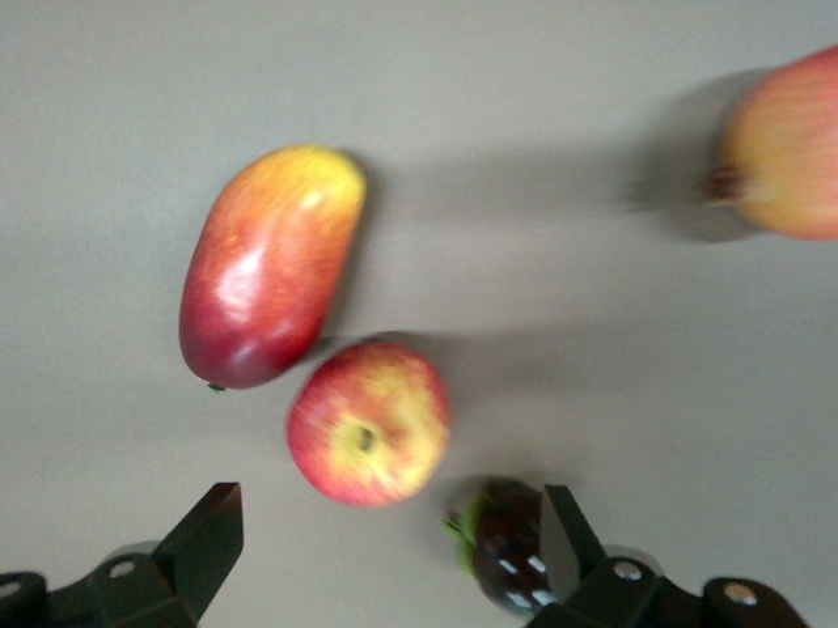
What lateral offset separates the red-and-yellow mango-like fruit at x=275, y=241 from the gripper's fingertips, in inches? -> 2.0 inches left, roughly.
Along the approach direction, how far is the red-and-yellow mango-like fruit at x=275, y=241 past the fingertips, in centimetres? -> 5.2 centimetres in the pointing direction.
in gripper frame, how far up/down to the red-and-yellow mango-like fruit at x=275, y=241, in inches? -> You'd move 3.5 inches up.
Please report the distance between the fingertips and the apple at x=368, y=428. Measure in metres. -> Close to 0.055 metres.
